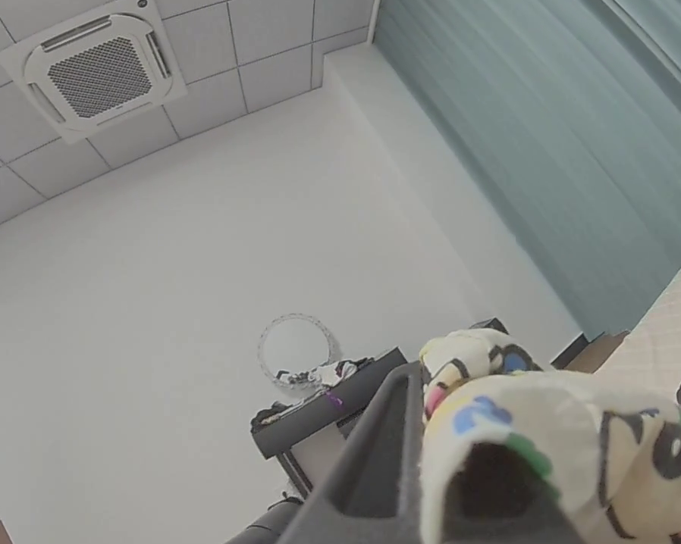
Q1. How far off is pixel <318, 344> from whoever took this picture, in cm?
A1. Pixel <318, 344> sits about 275.4 cm away.

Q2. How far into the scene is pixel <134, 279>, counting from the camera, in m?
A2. It's 2.822 m away.

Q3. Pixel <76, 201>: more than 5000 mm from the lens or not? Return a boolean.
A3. False

